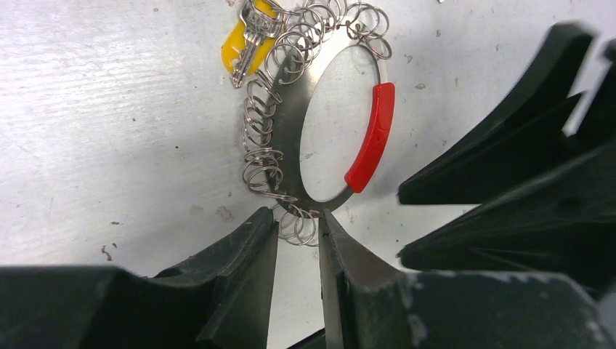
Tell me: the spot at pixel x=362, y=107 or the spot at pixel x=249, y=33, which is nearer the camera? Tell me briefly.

The spot at pixel x=249, y=33.

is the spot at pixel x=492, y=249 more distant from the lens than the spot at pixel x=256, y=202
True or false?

False.

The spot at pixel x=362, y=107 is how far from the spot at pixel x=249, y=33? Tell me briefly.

About 9.0 centimetres, straight-line.

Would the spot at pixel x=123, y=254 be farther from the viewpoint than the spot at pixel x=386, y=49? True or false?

False.

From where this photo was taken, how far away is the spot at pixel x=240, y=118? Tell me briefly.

About 18.2 centimetres.

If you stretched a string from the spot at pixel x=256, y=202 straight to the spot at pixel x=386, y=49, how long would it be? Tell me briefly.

Just about 14.1 centimetres.

